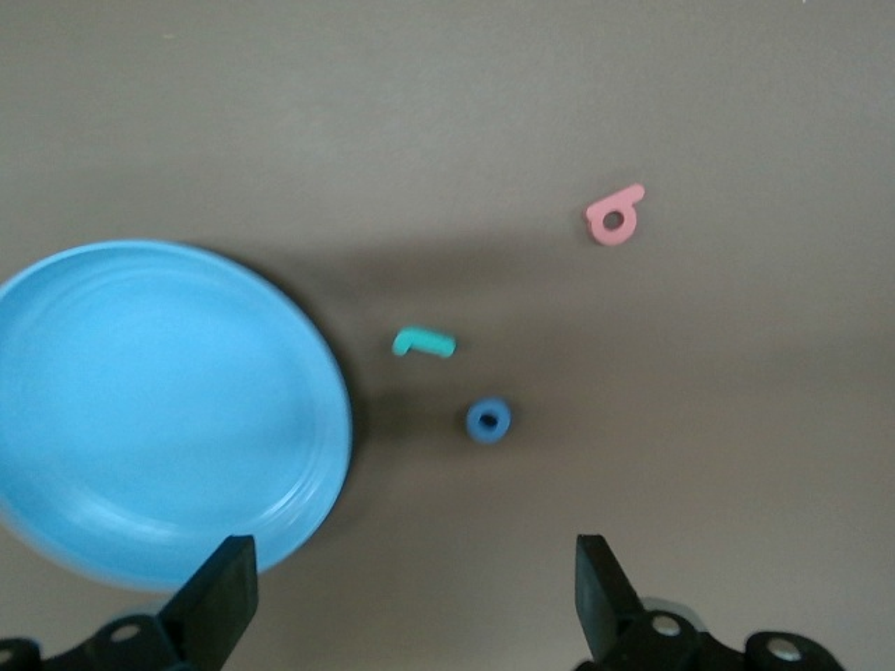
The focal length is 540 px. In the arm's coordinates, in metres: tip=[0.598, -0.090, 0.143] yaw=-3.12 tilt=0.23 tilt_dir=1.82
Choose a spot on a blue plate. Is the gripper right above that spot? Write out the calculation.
Blue plate: at (175, 411)
Where the gripper would land: (419, 371)
Error right in the picture ~ -0.135 m
Error up in the picture ~ -0.016 m
Picture right, in the arm's axes = (cos(yaw), sin(yaw)) = (cos(-3.12), sin(-3.12)) = (-1.000, -0.022)
Picture up, in the arm's axes = (-sin(yaw), cos(yaw)) = (0.022, -1.000)
Move = error right * picture right + error up * picture up = -0.135 * (-1.000, -0.022) + (-0.016) * (0.022, -1.000) = (0.135, 0.019) m
Target = tip + move = (0.598, -0.090) + (0.135, 0.019) = (0.733, -0.071) m
Length of the move = sqrt(0.135**2 + 0.019**2) = 0.136 m
Lined up (within 0.02 m)? 0.136 >= 0.02, so no
